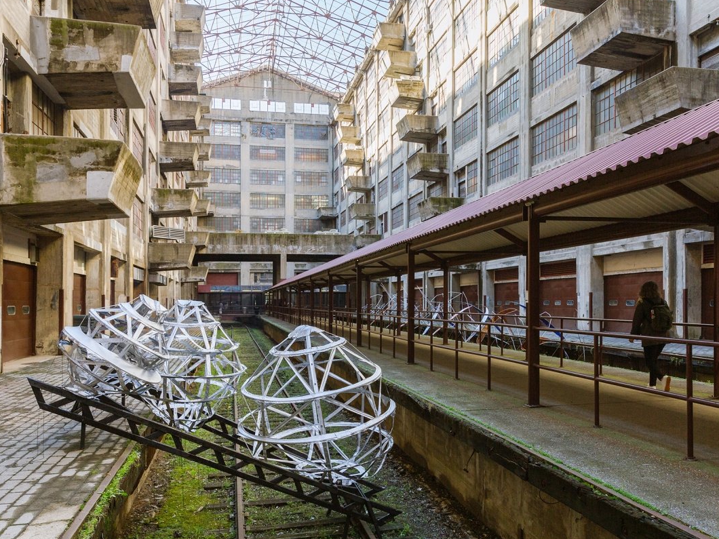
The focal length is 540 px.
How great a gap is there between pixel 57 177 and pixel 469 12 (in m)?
26.9

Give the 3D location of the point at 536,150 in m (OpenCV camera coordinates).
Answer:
(7.96, -5.38, 24.42)

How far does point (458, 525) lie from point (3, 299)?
12.2m

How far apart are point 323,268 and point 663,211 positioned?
15580mm

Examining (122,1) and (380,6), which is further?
(380,6)

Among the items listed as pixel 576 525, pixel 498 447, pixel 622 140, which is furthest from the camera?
pixel 622 140

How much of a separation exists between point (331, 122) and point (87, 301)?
53.7 metres

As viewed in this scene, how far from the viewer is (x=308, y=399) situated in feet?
16.6

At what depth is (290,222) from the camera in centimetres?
6640

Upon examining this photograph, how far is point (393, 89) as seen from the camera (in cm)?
3973

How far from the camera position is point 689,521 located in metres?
3.50

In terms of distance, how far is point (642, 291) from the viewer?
8062mm

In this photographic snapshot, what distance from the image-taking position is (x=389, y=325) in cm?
2319

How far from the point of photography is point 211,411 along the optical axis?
24.8 ft

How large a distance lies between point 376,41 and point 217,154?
3003 cm

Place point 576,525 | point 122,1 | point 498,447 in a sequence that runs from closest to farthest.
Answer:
1. point 576,525
2. point 498,447
3. point 122,1

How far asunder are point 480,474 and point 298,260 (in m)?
40.5

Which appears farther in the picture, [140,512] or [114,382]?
[114,382]

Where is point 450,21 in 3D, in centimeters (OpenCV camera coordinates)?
(560, -1527, 3337)

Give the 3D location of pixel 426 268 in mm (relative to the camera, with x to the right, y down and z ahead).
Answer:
(2254, -18, 18211)

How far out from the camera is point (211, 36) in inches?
2424

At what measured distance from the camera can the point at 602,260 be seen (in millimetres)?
20102

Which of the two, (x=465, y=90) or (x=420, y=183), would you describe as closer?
(x=465, y=90)
